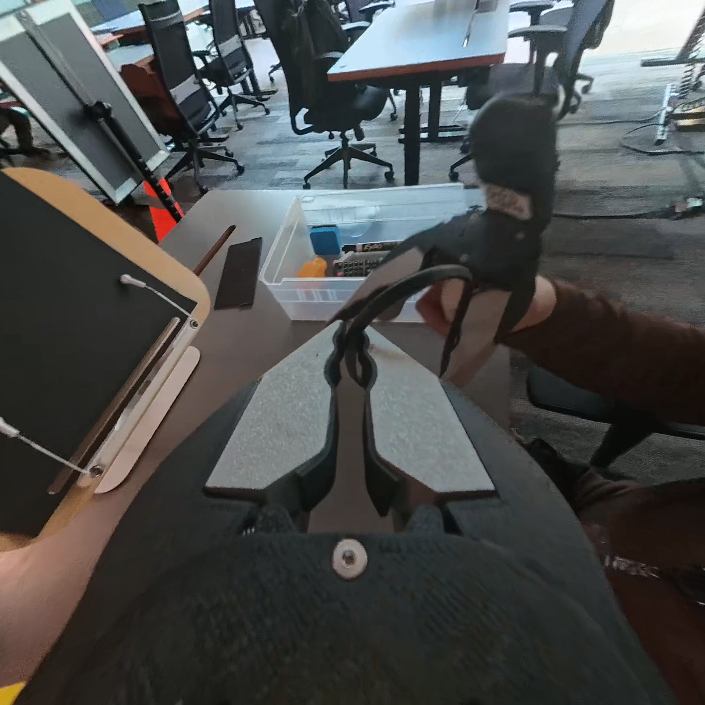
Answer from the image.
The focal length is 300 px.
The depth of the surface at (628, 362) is 31.0 cm.
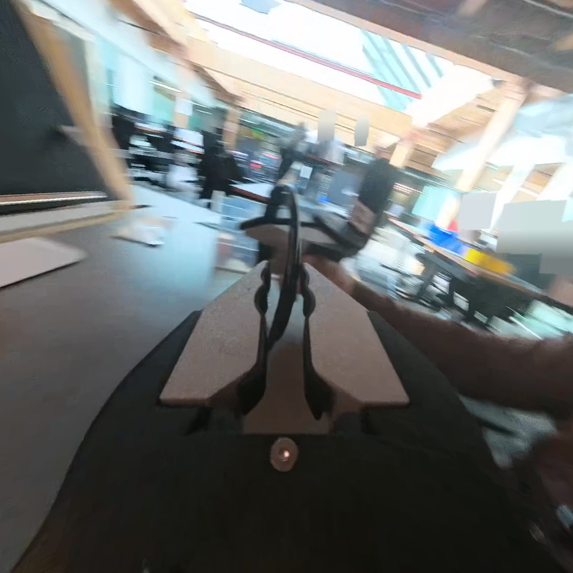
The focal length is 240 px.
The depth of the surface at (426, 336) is 38.3 cm.
